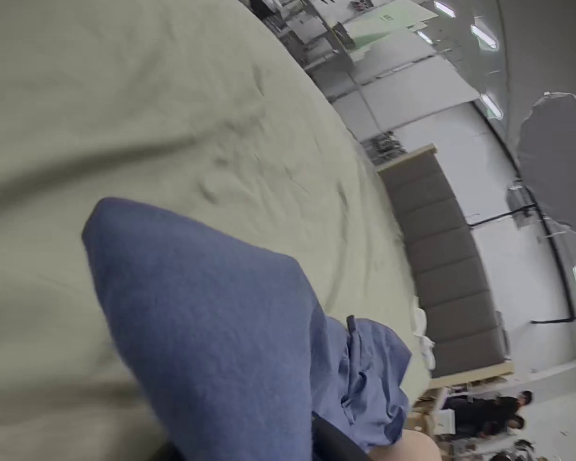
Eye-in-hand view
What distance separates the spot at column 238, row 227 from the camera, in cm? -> 21.5 centimetres
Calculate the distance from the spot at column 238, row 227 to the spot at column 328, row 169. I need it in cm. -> 35.2 centimetres
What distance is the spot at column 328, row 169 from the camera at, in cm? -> 52.5 centimetres
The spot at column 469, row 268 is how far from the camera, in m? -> 1.029 metres
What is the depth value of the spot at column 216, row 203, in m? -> 0.204 metres
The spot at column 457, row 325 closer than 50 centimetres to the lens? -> no
